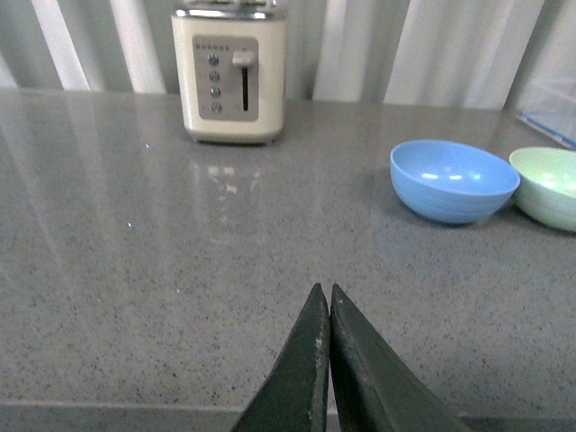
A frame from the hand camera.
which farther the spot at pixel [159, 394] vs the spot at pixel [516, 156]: The spot at pixel [516, 156].
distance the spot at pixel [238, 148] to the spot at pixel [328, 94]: 0.328 meters.
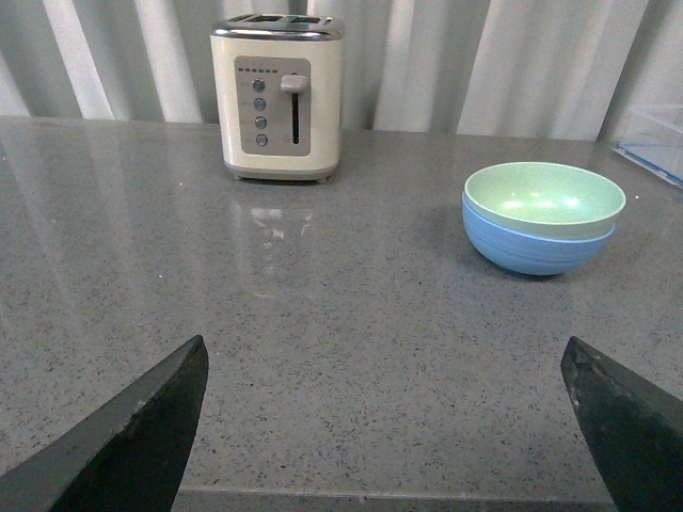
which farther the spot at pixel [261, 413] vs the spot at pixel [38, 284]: The spot at pixel [38, 284].
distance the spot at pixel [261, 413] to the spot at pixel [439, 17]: 0.686 meters.
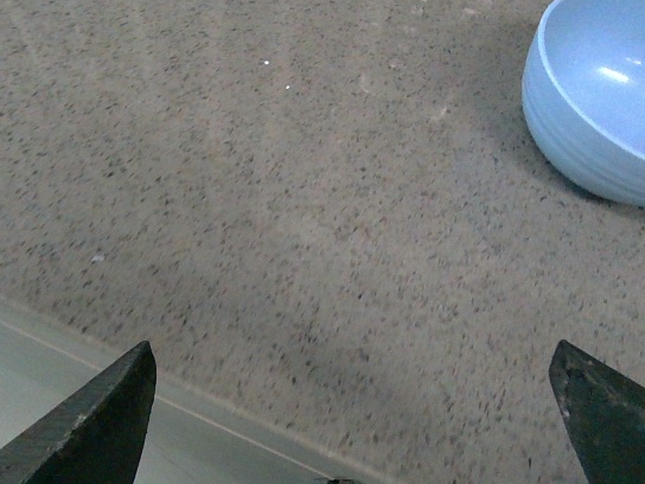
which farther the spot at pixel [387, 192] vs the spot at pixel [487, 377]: The spot at pixel [387, 192].
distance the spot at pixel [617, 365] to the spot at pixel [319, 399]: 0.140 meters.
